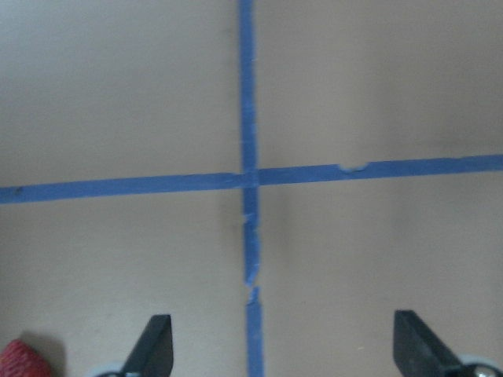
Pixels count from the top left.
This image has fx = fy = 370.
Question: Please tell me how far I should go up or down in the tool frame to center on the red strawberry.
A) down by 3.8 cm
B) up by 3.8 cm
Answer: A

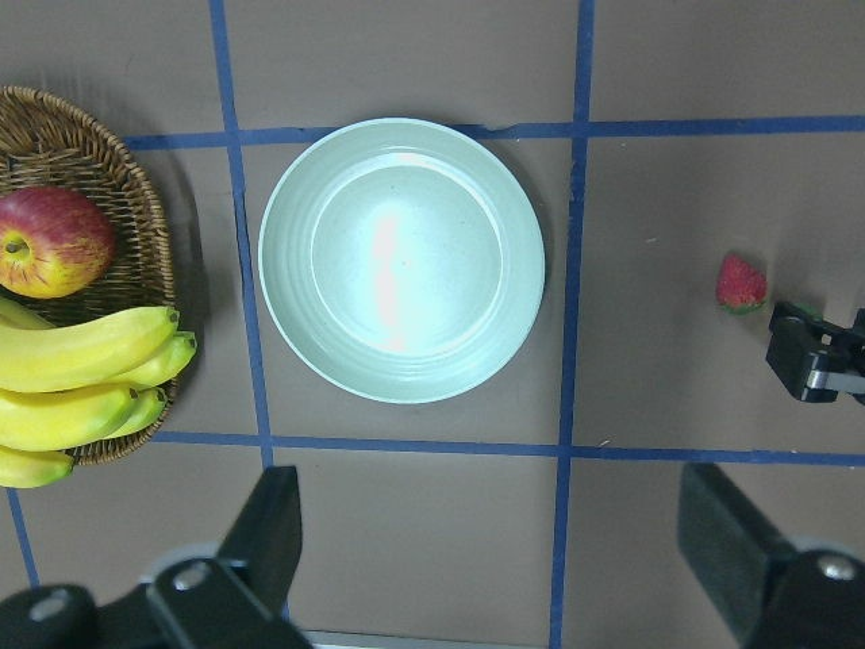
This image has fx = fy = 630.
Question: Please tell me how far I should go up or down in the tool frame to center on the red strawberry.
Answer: Up by 0.7 cm

